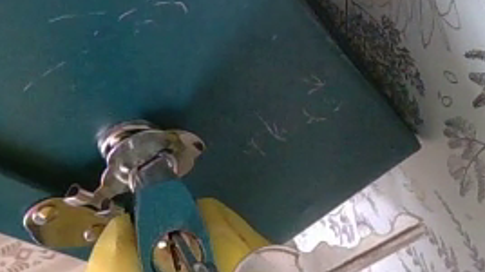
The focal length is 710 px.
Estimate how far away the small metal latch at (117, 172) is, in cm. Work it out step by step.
Actual span: about 3.5 cm
Endpoints: (33, 237), (173, 131)
Span in pixels = sqrt((173 - 33)^2 + (237 - 131)^2) = 176 px
Depth = focal length * actual span / span in pixels = 710 * 3.5 / 176 = 14.1 cm
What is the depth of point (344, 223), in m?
0.366
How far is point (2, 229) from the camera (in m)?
0.135
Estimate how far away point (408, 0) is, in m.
0.168
